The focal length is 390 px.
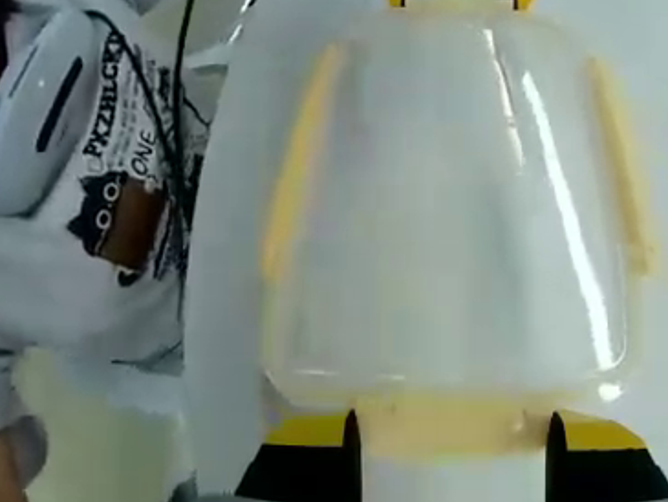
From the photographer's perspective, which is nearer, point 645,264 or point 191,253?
point 645,264

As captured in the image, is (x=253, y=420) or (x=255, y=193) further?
(x=255, y=193)

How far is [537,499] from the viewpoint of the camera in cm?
17.2

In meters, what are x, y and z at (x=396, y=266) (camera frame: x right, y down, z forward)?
(0.035, 0.009, 0.217)

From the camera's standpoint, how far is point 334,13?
344 millimetres

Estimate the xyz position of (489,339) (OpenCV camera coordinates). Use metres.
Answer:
(0.081, 0.048, 0.189)

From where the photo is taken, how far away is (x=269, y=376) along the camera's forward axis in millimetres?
234

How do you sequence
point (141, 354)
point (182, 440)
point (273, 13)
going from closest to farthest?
point (273, 13) < point (182, 440) < point (141, 354)

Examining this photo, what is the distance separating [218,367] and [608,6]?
1.697 ft

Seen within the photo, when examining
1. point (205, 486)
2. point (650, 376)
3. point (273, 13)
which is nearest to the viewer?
point (650, 376)

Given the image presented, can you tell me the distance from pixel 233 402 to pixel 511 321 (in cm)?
18.2

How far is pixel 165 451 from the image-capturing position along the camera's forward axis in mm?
420

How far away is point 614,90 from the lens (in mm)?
250

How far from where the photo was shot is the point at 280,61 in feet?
1.09

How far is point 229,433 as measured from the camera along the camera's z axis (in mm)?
230

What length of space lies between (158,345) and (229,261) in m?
0.29

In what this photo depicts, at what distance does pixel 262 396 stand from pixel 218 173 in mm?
171

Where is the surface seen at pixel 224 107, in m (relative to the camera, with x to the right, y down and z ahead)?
(-0.107, -0.126, 0.325)

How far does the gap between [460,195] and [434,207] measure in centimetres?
1.8

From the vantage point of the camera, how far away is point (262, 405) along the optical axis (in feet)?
0.76

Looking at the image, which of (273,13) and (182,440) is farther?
(182,440)

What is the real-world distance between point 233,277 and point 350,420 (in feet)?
0.59

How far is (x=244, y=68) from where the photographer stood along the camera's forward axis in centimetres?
33.9
